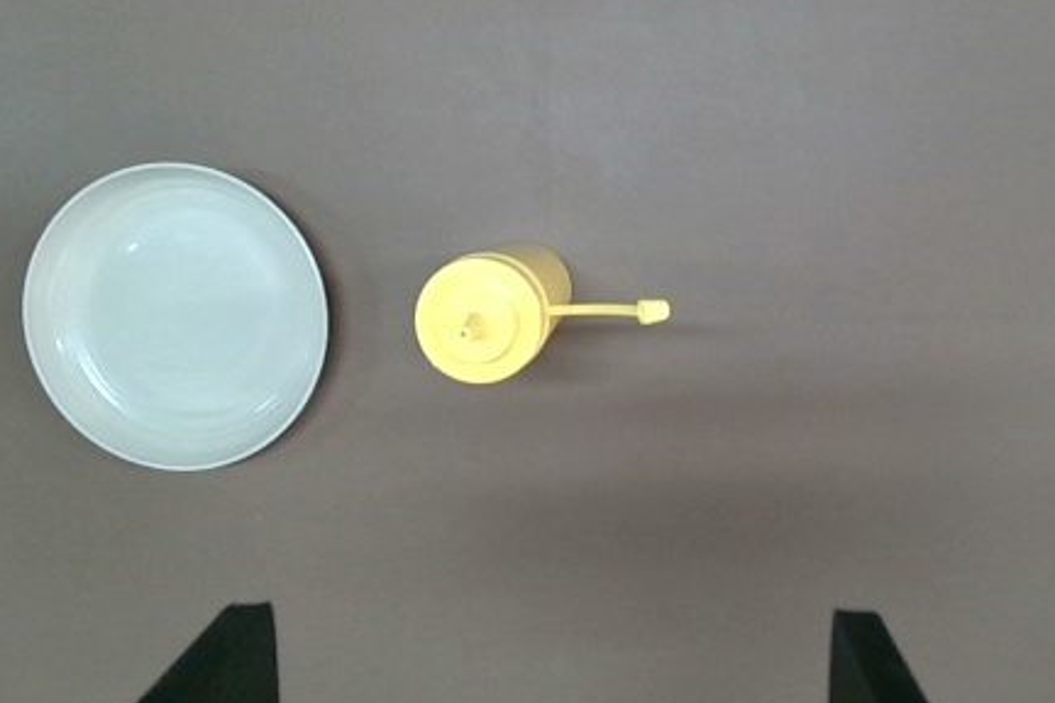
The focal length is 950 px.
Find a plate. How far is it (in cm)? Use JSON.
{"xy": [174, 316], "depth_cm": 62.3}
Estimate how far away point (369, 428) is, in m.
0.630
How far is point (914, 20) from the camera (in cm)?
59.7
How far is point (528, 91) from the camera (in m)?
0.608
